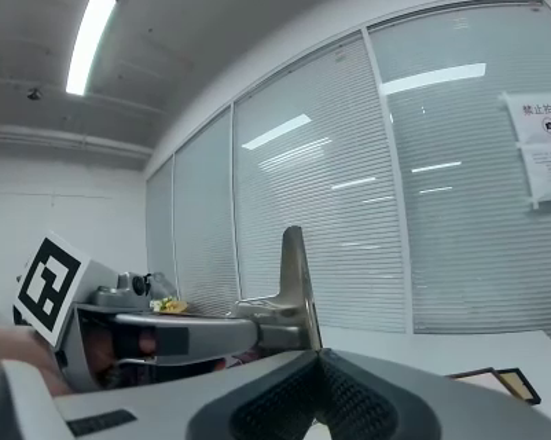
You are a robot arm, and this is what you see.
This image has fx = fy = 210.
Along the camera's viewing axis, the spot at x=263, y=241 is 1.31 m out.
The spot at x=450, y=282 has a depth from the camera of 0.61 m.
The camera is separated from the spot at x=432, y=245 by 0.68 m.
